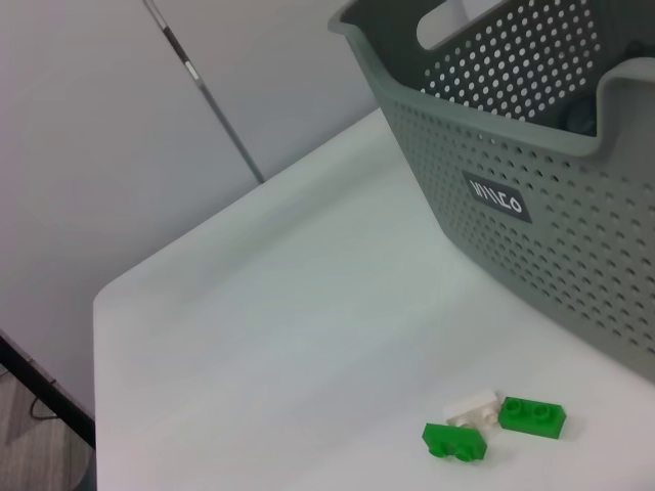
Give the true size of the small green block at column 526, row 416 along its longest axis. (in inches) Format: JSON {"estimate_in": 1.3}
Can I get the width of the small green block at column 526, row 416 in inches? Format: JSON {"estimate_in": 0.7}
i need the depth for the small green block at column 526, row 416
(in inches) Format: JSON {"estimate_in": 13.1}
